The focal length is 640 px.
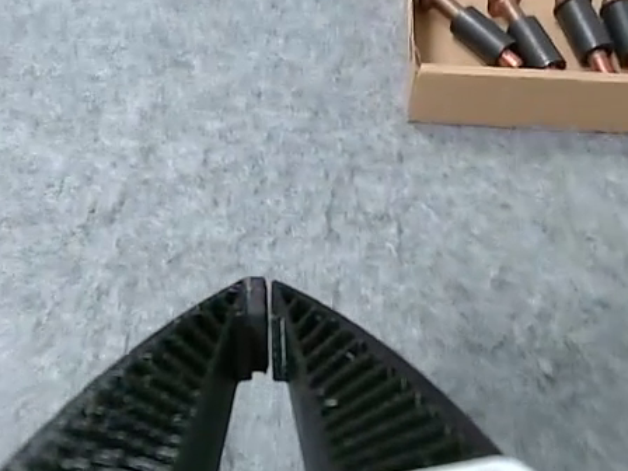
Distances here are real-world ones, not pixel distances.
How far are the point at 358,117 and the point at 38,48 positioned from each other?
0.193m

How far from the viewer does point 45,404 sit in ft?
0.868

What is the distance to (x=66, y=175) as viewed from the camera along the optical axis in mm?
318

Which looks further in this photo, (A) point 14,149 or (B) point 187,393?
(A) point 14,149

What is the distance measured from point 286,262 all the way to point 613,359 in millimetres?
138

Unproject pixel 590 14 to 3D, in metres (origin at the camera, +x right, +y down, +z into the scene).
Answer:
(0.139, -0.111, 0.320)

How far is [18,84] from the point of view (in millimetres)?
349

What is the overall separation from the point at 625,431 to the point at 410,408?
7.52 inches

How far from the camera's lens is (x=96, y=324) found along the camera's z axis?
0.280m

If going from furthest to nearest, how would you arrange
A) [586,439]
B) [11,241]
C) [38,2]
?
1. [38,2]
2. [11,241]
3. [586,439]

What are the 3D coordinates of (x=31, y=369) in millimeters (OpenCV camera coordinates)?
(-120, 57, 272)

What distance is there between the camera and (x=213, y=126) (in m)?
0.327

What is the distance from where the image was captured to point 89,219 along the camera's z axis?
30.5cm

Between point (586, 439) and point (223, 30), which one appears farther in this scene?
point (223, 30)

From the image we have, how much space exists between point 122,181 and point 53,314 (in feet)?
0.236

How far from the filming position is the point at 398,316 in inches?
10.82

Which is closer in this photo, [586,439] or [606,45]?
[586,439]

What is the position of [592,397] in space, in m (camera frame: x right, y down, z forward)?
(0.107, 0.062, 0.255)

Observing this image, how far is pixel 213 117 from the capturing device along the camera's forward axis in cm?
33.0

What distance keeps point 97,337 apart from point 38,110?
14.1 centimetres

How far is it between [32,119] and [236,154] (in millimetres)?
116

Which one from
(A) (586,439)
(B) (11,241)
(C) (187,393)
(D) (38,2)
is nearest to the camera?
(C) (187,393)

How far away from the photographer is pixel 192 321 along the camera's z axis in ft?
0.385
